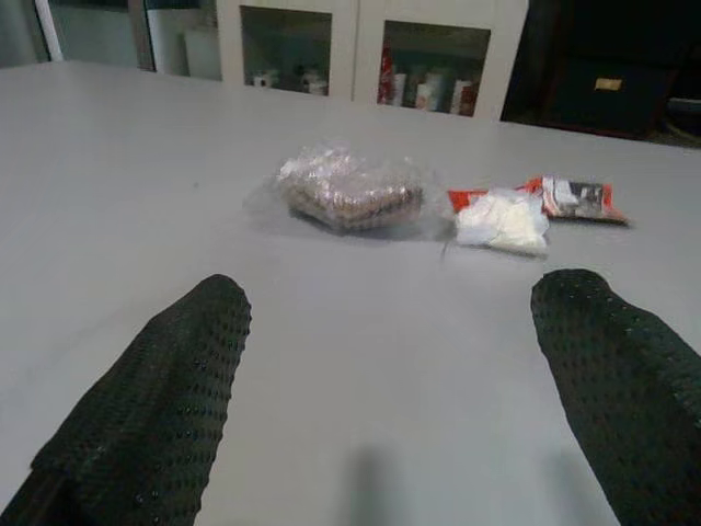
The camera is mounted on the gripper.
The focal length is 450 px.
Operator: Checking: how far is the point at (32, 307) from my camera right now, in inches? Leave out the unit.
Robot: 9.2
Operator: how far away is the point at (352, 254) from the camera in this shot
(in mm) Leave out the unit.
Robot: 303
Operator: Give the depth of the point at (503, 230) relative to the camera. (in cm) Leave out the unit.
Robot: 31.3
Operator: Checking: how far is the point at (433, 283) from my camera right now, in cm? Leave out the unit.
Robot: 28.2
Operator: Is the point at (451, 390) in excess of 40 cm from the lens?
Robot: No
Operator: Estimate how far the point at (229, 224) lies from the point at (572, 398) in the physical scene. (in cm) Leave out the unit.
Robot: 28.3
